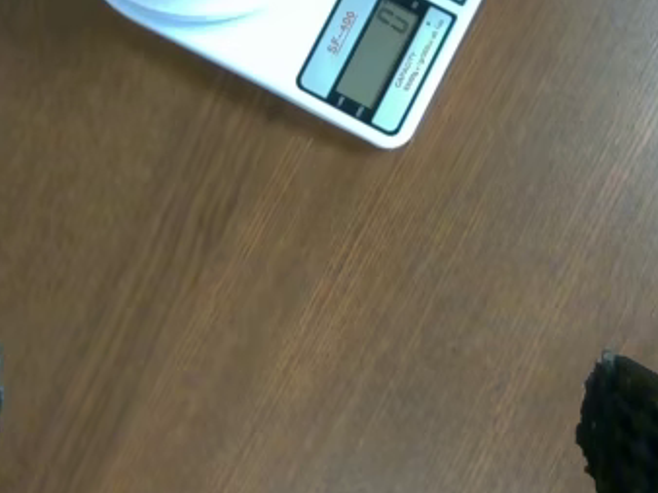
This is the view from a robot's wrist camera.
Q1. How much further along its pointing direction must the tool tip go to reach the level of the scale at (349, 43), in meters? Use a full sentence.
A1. Ignoring sideways offset, the scale at (349, 43) is ahead of the fingertips along the tool axis by 0.230 m.

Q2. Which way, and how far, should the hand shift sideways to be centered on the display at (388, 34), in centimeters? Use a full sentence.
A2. With respect to the gripper tips, the lateral displacement of the display at (388, 34) is 4.3 cm right.

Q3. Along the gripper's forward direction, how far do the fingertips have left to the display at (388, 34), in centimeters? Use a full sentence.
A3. Only counting the approach direction, the display at (388, 34) is forward of the fingertip plane by 23.3 cm.

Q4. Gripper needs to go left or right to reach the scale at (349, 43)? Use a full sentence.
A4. In this image, the scale at (349, 43) sits on the gripper's right.

